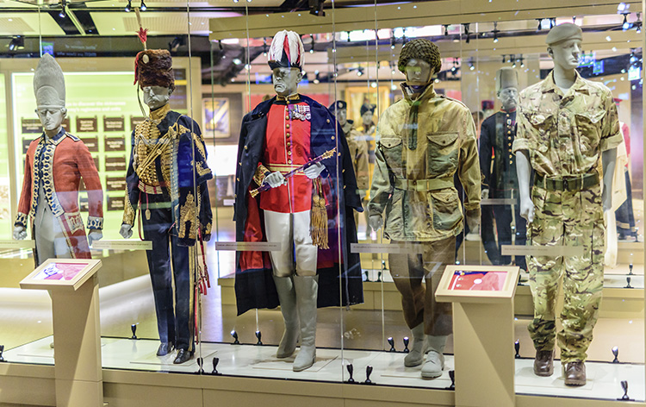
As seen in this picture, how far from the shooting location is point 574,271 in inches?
124

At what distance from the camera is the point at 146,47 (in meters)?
3.88

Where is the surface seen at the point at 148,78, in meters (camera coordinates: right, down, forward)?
(-1.02, -0.73, 3.81)

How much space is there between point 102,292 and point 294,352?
1314 mm

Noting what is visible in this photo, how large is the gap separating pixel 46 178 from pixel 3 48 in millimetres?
934

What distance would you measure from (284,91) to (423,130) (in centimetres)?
80

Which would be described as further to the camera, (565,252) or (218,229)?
(218,229)

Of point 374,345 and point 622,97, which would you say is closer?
point 622,97

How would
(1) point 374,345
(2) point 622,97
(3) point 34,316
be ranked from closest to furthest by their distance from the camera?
1. (2) point 622,97
2. (1) point 374,345
3. (3) point 34,316

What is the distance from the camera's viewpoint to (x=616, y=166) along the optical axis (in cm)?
308

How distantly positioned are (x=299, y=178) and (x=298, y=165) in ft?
0.22

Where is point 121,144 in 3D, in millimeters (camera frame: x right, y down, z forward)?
(-1226, -360, 3979)

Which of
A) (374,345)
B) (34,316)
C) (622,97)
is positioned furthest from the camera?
(34,316)

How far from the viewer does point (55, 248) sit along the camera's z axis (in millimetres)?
4160

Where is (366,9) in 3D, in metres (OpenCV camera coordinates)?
(0.24, -1.05, 3.54)

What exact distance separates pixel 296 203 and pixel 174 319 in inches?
41.5

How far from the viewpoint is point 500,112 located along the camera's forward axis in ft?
10.9

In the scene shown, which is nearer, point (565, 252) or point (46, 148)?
point (565, 252)

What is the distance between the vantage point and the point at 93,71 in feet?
13.3

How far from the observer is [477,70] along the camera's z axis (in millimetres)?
3387

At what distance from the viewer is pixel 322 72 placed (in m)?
3.56

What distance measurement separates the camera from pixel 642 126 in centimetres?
305

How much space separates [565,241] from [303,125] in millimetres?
1482
